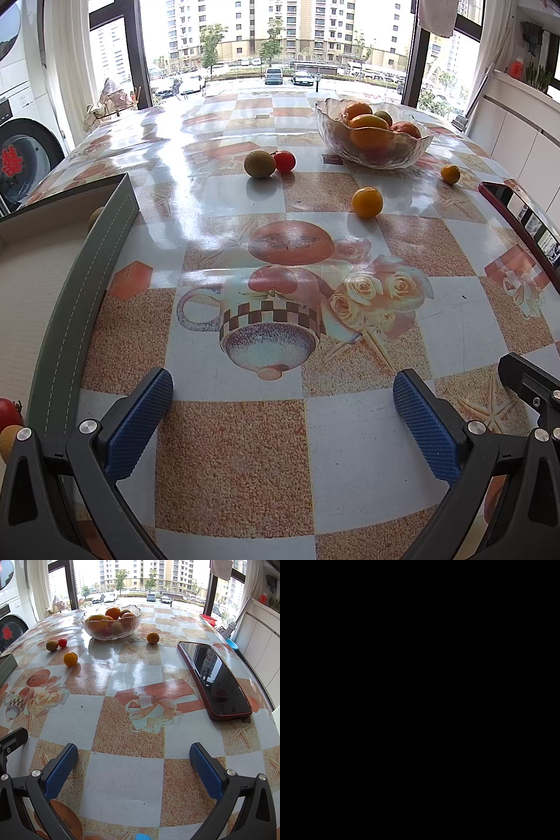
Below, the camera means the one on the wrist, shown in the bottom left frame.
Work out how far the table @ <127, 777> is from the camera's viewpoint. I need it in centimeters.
~9.6cm
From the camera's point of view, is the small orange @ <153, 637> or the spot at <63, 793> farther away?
the small orange @ <153, 637>
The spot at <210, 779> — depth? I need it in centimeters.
~6.7cm
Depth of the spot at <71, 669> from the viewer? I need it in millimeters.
~181mm
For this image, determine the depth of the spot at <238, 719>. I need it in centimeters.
~13.3cm
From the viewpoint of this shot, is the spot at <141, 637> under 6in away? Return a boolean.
false
